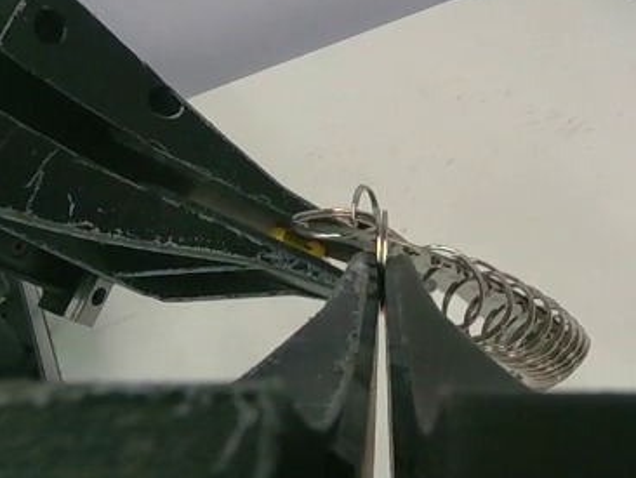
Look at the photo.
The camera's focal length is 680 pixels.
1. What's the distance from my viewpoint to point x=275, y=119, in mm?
670
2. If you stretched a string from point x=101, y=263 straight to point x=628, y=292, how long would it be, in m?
0.390
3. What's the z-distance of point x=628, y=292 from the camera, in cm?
46.8
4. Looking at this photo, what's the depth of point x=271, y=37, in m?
0.781
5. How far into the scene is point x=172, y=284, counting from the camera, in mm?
219
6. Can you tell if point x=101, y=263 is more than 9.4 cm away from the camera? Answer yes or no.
yes
